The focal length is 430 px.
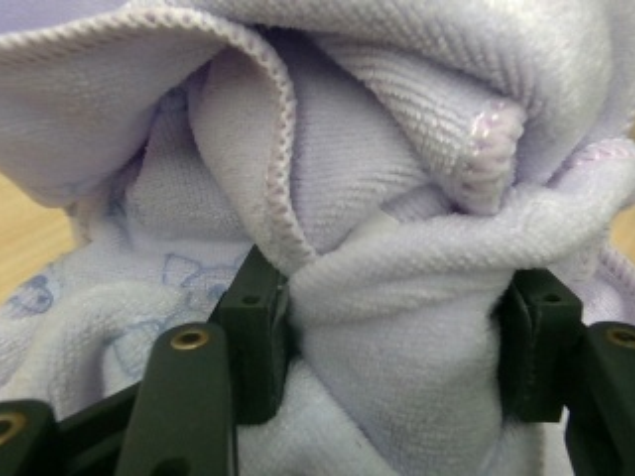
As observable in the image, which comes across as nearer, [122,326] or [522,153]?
[522,153]

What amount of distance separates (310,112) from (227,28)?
0.73 inches

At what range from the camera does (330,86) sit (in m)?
0.074

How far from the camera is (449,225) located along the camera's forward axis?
0.070 m

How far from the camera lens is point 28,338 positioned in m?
0.093

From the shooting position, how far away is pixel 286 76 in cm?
7.2

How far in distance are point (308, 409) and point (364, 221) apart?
0.122 ft

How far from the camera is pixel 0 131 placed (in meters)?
0.082

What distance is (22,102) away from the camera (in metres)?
0.078

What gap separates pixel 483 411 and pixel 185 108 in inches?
3.32

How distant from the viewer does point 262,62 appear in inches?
2.75

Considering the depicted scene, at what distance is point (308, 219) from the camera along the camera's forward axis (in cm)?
7.8

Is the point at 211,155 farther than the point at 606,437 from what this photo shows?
Yes

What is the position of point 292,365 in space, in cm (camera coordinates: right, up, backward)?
(-0.5, -2.6, -8.7)

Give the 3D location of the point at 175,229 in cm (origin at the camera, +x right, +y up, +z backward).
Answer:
(-3.2, 0.2, -9.8)

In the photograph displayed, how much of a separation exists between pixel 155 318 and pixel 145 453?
45 mm

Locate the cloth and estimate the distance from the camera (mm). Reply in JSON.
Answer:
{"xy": [397, 179], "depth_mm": 71}
